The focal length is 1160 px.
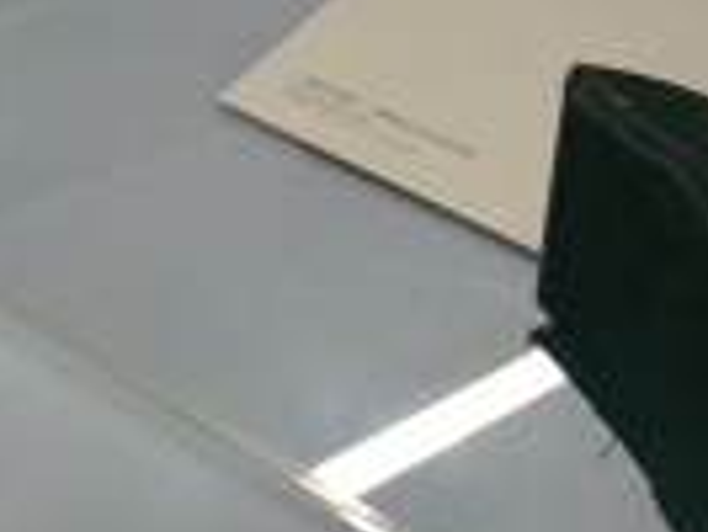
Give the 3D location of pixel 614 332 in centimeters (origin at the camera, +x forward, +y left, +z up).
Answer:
(10.1, -2.1, -0.5)

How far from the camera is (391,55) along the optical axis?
0.267m

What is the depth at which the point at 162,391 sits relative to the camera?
0.631 feet

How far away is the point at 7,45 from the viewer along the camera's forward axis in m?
0.250

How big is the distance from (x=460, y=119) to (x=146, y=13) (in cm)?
7.7

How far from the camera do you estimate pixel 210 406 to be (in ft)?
0.629

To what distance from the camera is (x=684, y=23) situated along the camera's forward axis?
0.958 ft

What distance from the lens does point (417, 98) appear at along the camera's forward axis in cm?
25.7

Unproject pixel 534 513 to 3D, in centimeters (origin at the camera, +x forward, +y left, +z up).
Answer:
(18.9, -2.7, -3.8)

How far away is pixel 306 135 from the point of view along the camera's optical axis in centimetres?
24.3

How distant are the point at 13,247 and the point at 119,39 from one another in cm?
7.0

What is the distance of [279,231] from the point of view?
0.733ft

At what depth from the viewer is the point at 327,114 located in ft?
0.815

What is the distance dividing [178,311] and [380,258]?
0.135 feet

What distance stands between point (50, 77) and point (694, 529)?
0.189m

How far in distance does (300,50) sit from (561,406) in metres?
0.105

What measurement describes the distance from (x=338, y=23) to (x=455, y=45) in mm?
28

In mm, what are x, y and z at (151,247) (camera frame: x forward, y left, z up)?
(215, 39, 4)
